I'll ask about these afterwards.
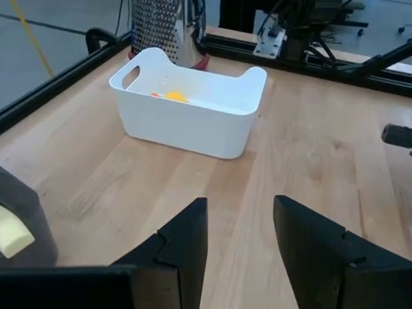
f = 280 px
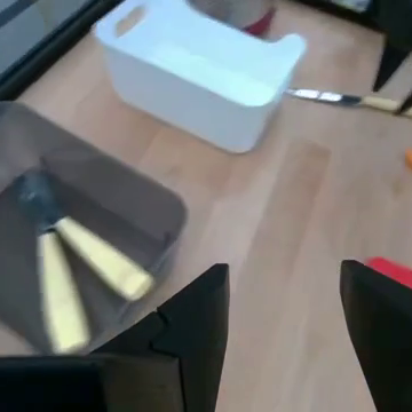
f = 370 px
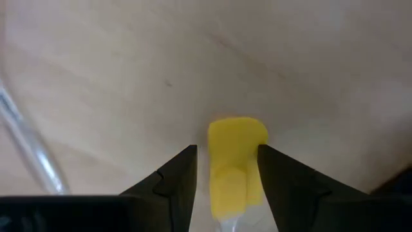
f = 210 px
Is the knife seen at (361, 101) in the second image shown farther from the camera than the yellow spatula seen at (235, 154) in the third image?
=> Yes.
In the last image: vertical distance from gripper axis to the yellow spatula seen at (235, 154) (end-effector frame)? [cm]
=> Down 0.2 centimeters.
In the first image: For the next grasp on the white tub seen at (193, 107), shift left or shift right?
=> Left.
